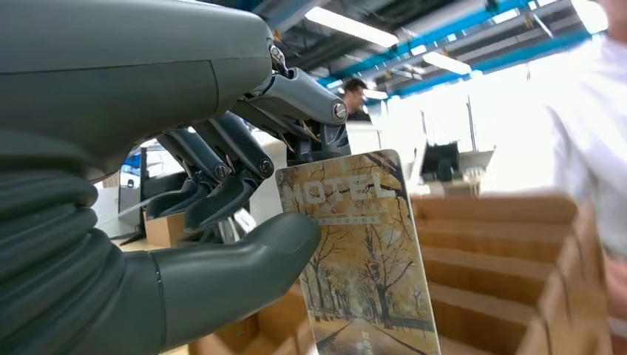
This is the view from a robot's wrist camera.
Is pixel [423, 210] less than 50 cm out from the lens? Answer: Yes.
